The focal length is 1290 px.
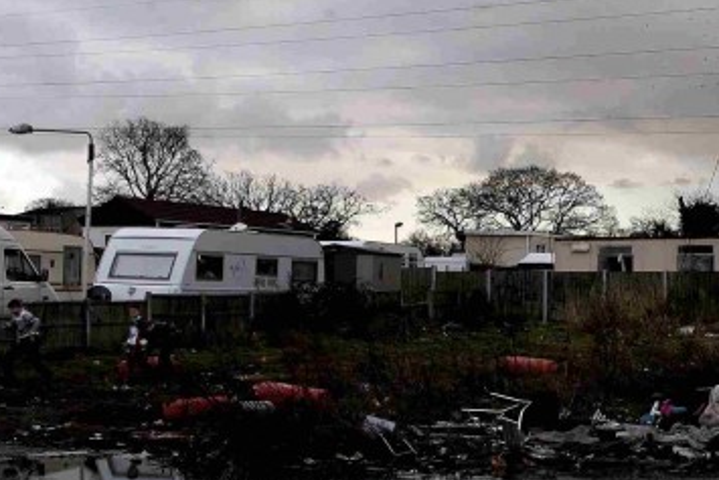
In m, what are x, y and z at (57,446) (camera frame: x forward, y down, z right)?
(13.20, 2.05, -2.98)

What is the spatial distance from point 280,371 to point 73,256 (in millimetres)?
40934

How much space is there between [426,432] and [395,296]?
22406 mm

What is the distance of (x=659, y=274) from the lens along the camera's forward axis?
4042 cm

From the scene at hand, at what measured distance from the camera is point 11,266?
26427mm

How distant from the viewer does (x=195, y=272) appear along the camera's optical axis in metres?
30.5

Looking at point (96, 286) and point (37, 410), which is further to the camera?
point (96, 286)

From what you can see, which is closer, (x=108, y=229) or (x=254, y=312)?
(x=254, y=312)

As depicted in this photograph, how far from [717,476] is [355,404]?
4.04m

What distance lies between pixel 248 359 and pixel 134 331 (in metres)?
4.05

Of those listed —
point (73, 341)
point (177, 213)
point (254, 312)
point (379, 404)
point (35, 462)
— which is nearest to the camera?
point (35, 462)

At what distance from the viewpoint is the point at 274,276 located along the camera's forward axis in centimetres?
3390

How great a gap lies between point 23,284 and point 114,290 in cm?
427

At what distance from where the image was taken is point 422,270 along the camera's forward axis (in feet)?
143

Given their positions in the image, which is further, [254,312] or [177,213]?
[177,213]

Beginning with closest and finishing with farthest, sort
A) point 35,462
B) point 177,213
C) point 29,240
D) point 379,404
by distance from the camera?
point 35,462, point 379,404, point 29,240, point 177,213

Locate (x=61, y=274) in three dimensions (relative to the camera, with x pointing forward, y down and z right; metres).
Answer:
(60.57, 1.56, -13.56)

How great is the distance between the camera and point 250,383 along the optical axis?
59.8 ft

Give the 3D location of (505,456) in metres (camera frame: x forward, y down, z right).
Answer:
(12.15, 2.05, 1.38)

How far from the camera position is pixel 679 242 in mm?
55990

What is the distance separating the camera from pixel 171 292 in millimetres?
29896

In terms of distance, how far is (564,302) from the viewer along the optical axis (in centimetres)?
3975

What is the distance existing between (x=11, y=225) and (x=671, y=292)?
38359 mm
